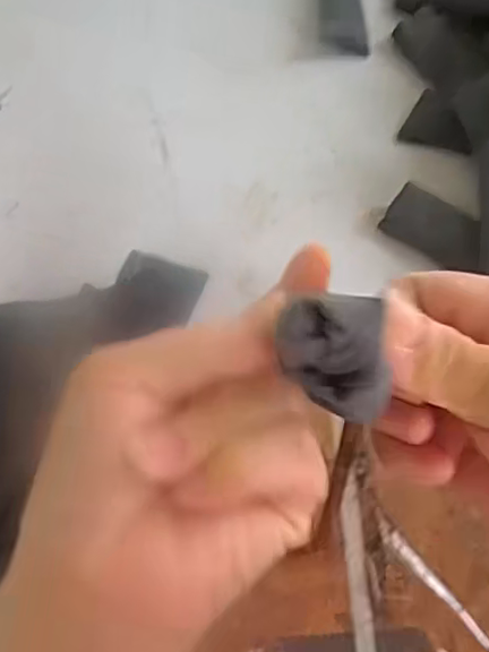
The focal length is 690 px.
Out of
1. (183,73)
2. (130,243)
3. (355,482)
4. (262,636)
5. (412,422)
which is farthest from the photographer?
(183,73)

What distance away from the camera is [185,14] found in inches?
21.89

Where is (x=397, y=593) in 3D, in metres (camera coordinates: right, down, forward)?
(0.081, 0.141, 0.351)

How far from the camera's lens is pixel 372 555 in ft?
1.18

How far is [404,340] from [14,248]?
0.34m

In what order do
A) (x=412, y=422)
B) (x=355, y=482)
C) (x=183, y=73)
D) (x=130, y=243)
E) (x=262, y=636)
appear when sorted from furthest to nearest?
(x=183, y=73) → (x=130, y=243) → (x=355, y=482) → (x=262, y=636) → (x=412, y=422)

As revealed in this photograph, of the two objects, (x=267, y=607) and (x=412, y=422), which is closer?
(x=412, y=422)

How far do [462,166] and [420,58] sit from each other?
10.2 centimetres

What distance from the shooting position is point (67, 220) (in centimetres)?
47.2

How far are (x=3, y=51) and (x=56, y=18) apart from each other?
49 mm

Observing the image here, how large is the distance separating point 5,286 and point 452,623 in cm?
33.2

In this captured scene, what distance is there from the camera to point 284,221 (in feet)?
1.53

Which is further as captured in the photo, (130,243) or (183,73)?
(183,73)

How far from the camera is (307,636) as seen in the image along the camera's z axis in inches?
13.44

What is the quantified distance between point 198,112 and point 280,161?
74 mm

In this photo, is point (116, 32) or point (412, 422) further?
point (116, 32)

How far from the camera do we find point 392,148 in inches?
19.45

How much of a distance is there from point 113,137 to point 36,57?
0.10 metres

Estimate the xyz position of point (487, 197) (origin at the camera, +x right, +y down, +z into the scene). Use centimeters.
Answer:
(15.1, -7.9, 43.3)

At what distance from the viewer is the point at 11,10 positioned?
554 millimetres

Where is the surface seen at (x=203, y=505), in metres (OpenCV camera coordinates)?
(-0.010, 0.045, 0.170)

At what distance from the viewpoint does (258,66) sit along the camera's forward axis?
1.730ft

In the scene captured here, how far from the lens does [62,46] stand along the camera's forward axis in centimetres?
54.2
